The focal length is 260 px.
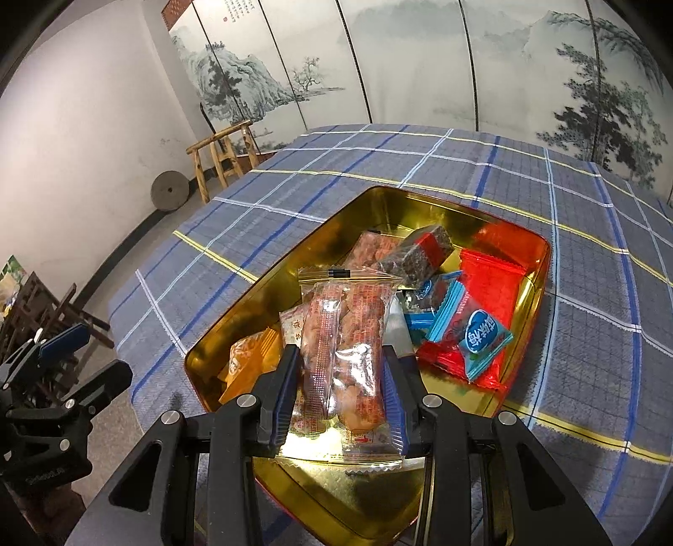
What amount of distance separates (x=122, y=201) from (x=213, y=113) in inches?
59.33

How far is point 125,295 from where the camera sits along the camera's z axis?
0.341m

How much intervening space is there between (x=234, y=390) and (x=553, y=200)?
40.2cm

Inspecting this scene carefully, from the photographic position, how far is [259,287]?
189 millimetres

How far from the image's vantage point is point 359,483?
4.86 inches

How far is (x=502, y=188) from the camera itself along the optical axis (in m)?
0.272

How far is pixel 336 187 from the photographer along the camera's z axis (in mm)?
358

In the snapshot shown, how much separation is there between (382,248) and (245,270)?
0.158m

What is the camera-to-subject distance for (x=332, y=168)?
1.345 feet

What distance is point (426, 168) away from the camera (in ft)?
1.118

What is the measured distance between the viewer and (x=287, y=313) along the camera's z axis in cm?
19.3

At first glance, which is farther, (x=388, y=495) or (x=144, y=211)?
(x=144, y=211)

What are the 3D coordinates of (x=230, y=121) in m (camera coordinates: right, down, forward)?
(-0.812, -1.234, 1.548)

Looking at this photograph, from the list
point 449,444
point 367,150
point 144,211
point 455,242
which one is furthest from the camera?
point 144,211

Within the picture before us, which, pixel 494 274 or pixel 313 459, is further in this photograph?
pixel 494 274

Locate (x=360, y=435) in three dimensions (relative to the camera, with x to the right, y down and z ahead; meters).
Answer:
(0.010, 0.063, 0.095)

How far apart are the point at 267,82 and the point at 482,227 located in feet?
5.265

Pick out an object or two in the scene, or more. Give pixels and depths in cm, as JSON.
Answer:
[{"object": "dark bar", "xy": [417, 252], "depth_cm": 17.8}, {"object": "red packet", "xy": [488, 290], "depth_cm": 17.4}, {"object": "gold-lined red tin", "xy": [370, 210], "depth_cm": 24.6}, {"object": "blue candy", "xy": [480, 336], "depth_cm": 13.2}]
